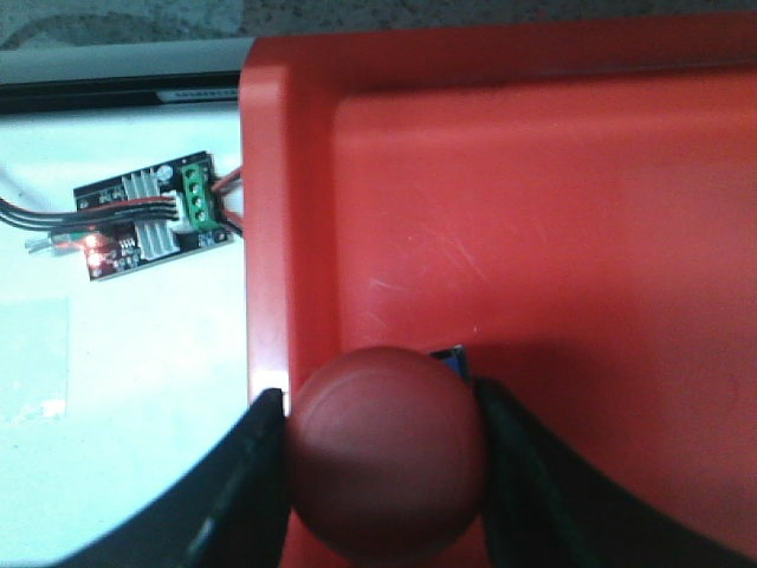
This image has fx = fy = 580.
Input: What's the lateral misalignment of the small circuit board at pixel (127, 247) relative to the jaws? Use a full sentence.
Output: The side offset from the fingertips to the small circuit board at pixel (127, 247) works out to 9 centimetres left.
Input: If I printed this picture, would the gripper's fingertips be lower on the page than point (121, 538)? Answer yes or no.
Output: No.
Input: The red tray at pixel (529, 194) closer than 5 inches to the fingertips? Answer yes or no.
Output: Yes
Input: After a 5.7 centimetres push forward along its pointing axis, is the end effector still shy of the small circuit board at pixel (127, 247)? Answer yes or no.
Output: Yes
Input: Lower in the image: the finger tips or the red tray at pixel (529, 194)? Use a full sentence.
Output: The finger tips are lower in the image.
